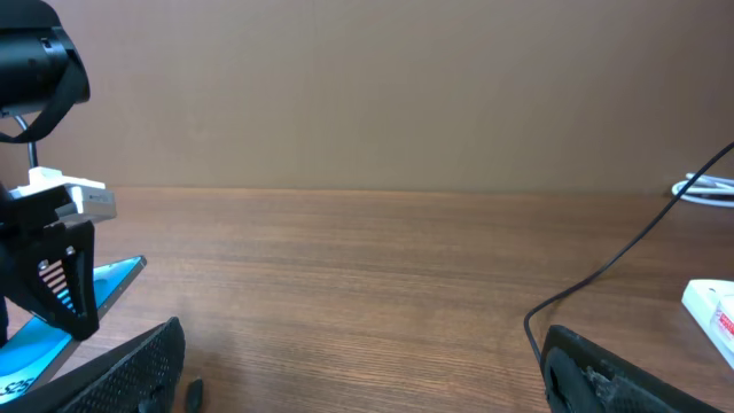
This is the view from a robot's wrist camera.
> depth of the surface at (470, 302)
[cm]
The range from the camera to the surface at (470, 302) is 36.9 cm.
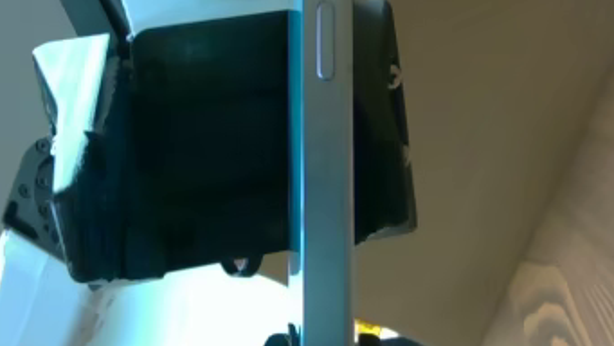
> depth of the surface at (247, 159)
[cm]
The range from the camera to the surface at (247, 159) is 16.5 cm.
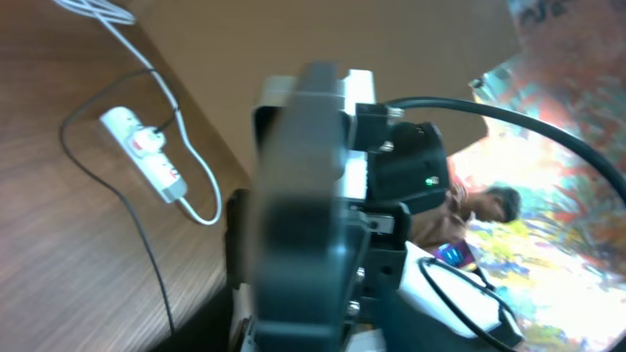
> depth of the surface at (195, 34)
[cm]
The range from the camera to the surface at (195, 34) is 80.8 cm.
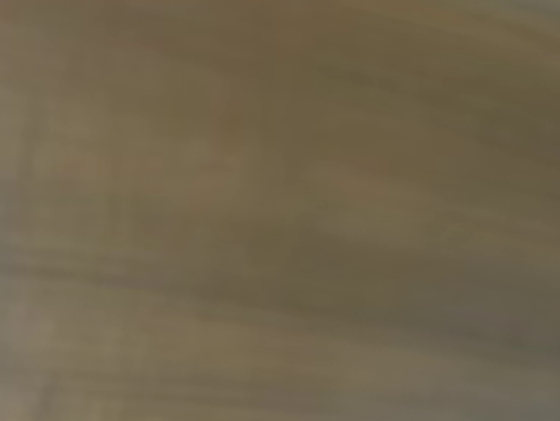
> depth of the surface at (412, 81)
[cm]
The range from the camera to the surface at (412, 81) is 45.3 cm.
